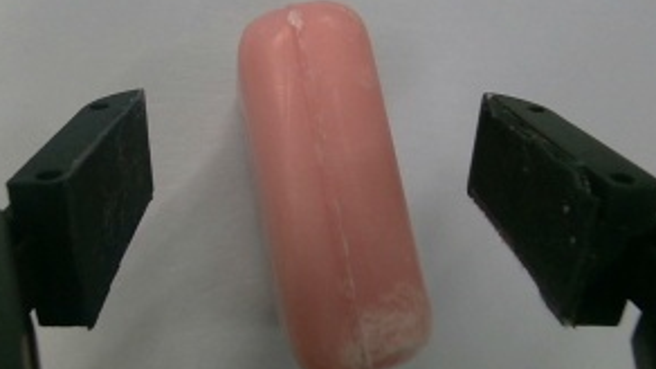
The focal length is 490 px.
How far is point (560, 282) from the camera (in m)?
0.08
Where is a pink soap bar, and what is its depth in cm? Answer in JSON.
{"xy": [356, 302], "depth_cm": 9.3}
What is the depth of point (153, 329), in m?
0.14
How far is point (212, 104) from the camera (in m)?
0.15
